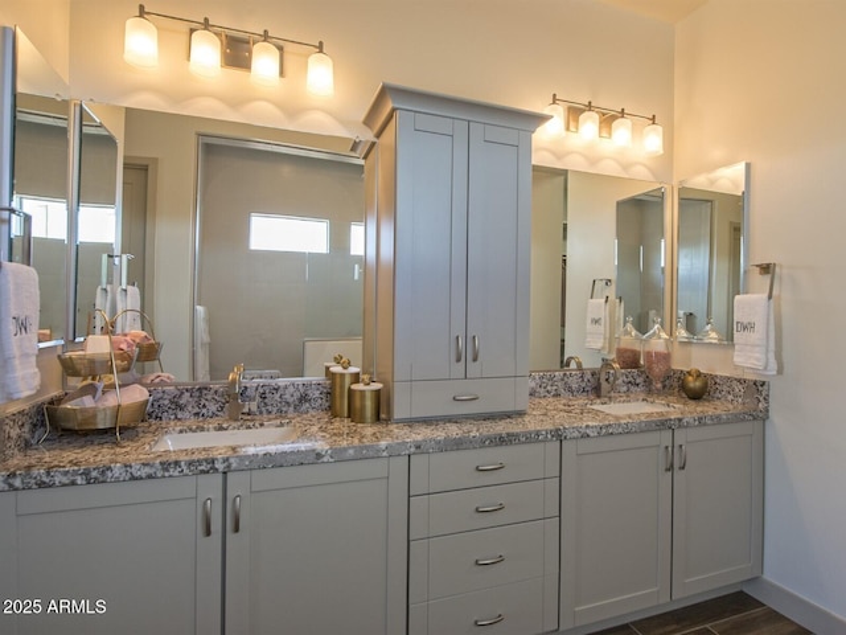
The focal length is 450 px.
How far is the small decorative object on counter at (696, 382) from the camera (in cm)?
229.3
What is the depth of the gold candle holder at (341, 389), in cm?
179.5
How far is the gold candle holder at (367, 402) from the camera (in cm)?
171.7
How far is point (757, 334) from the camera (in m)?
2.00
